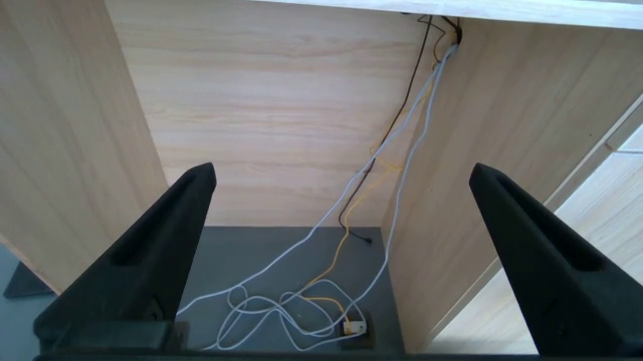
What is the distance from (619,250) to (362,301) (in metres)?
0.657

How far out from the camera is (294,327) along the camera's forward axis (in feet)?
3.248

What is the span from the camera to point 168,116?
0.848m

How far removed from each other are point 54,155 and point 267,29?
17.83 inches

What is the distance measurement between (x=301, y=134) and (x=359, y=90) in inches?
7.52

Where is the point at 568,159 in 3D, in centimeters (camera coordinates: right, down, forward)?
(31.7, -4.8, 44.5)

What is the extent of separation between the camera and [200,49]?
734 millimetres

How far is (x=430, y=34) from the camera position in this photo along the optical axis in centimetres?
73.2

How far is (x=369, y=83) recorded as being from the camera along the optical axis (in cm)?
81.5

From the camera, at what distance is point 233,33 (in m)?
0.716

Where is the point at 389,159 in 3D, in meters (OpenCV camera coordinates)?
(0.193, -0.103, 0.988)

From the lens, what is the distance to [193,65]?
760mm

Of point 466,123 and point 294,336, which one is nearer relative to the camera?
point 466,123

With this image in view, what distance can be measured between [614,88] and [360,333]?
2.705ft

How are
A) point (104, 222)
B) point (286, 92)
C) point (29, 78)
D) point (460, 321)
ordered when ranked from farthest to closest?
point (286, 92) → point (460, 321) → point (104, 222) → point (29, 78)

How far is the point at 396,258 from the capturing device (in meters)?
1.060

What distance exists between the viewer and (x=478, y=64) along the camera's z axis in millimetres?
641

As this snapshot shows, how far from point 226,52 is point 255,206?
1.636ft

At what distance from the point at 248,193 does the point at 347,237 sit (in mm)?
361

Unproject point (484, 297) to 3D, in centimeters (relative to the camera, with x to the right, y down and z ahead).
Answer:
(30.6, 19.1, 65.4)

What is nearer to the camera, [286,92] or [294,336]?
[286,92]

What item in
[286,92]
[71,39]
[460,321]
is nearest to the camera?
[71,39]
